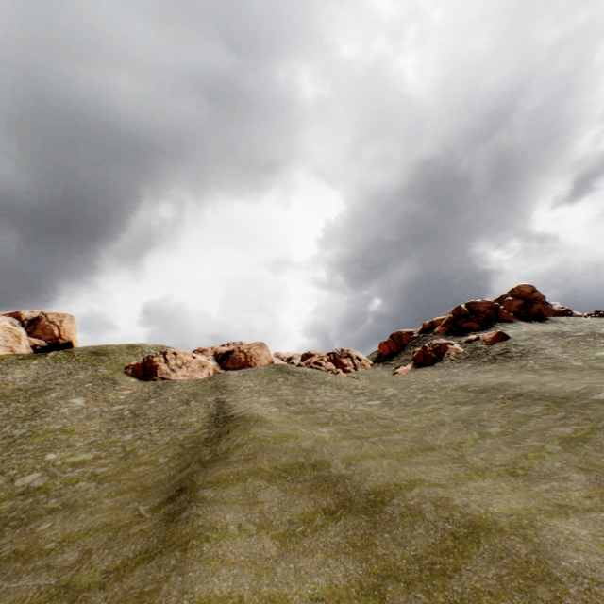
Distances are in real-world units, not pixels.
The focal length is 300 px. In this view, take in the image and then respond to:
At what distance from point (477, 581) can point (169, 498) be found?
38.0ft

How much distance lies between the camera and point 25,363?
53.3 metres

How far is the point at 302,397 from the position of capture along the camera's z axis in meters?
29.0

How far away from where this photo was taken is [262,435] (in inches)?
687

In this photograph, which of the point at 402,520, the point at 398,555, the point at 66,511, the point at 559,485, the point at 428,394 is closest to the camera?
the point at 398,555

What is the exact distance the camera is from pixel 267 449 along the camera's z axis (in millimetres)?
15766

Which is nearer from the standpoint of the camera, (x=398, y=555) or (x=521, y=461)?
(x=398, y=555)

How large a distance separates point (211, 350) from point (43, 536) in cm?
6437

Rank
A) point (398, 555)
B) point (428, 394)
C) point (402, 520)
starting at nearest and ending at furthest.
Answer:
point (398, 555), point (402, 520), point (428, 394)

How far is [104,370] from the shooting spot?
53.1m

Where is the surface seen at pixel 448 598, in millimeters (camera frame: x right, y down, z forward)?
(3386, 6849, 6969)

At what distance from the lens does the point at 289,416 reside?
22.2 m

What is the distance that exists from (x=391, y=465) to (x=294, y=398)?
629 inches

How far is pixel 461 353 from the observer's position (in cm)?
3869

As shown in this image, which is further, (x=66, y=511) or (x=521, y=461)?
(x=66, y=511)

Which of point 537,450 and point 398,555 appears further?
point 537,450

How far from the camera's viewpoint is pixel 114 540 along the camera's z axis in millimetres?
11094

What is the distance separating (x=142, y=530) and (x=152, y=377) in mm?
40805

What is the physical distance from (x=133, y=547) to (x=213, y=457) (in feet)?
20.2

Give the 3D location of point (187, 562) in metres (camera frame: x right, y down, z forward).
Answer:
(-3.32, 7.55, 8.73)

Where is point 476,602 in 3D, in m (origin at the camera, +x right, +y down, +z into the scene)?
(3.87, 6.68, 6.71)

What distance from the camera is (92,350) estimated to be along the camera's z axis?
6494 centimetres

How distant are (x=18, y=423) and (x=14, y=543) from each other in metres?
21.4
